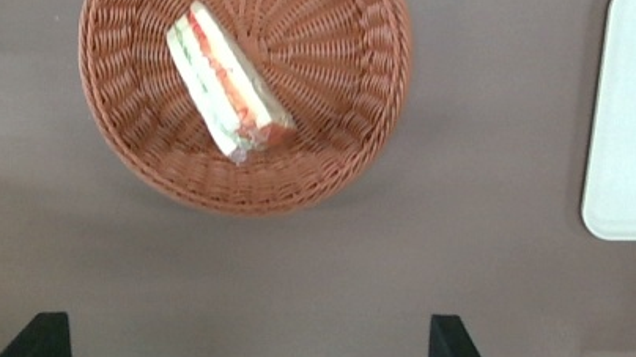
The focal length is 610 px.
How much lateral travel brings the tool tip in line with the reddish-brown woven basket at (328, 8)? Report lengths in meters. Positive means right.
+0.041

What side-to-side motion aligns the claw with the sandwich? Report lengths in meters. Use signs: + is right.
-0.046

In the wrist camera image, does the gripper need to move up or down to point straight at the reddish-brown woven basket?
up

How far ahead of the fingertips is the reddish-brown woven basket, measured along the gripper's pointing direction? Report lengths in meters.
0.428

